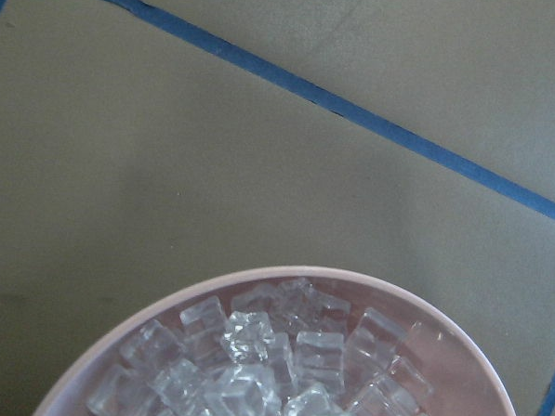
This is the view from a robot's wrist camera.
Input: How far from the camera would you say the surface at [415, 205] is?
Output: 26.5 cm
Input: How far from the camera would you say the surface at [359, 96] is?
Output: 25.7 cm
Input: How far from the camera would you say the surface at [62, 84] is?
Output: 23.3 cm
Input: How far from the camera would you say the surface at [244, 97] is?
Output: 24.7 cm
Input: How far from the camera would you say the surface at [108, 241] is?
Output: 24.0 cm
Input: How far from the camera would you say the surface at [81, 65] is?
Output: 23.4 cm
